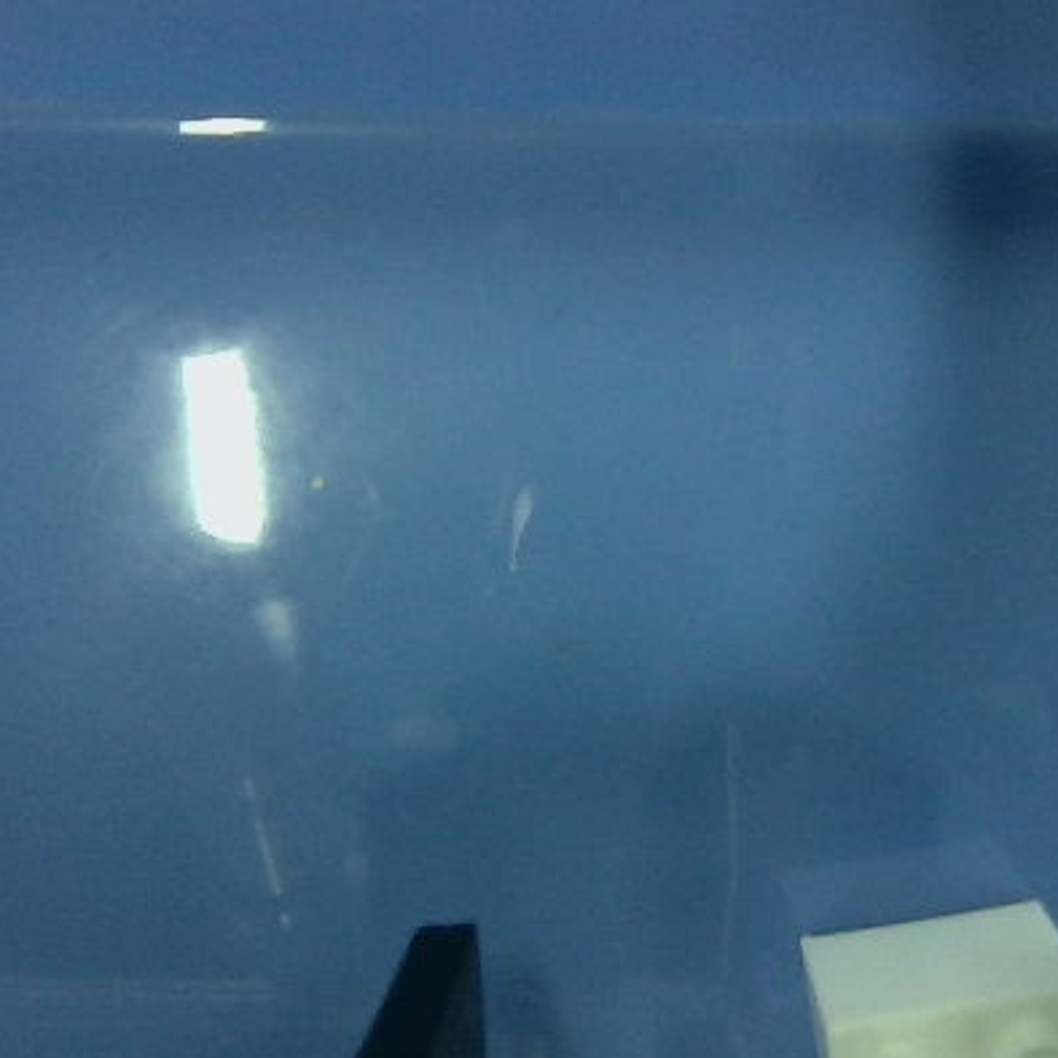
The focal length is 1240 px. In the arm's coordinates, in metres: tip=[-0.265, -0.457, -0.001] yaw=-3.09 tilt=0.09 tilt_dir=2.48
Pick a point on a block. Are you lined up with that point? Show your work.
Block: at (957, 1037)
Spot straight below the gripper: (788, 967)
Error right in the picture ≈ 0.018 m
Error up in the picture ≈ -0.002 m
Picture right, in the arm's axes = (cos(yaw), sin(yaw)) = (cos(-3.09), sin(-3.09)) = (-0.999, -0.052)
Picture up, in the arm's axes = (-sin(yaw), cos(yaw)) = (0.052, -0.999)
Move = error right · picture right + error up · picture up = 0.018 · (-0.999, -0.052) + (-0.002) · (0.052, -0.999) = (-0.018, 0.001) m
Goal = tip + move = (-0.265, -0.457) + (-0.018, 0.001) = (-0.283, -0.456) m
Distance to move = √((-0.018)² + 0.001²) = 0.018 m
Lined up (within 0.02 m)? 0.018 < 0.02, so yes
